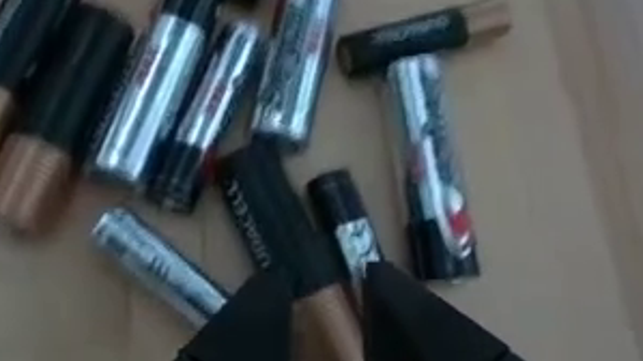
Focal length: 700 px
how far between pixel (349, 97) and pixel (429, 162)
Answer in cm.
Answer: 2.5 centimeters
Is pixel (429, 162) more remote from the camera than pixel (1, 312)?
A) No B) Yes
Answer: B)
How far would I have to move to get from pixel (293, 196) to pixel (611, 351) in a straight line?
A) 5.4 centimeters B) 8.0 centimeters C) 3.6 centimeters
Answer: B)
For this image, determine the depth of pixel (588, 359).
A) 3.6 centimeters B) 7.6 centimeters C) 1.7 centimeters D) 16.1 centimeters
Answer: D)
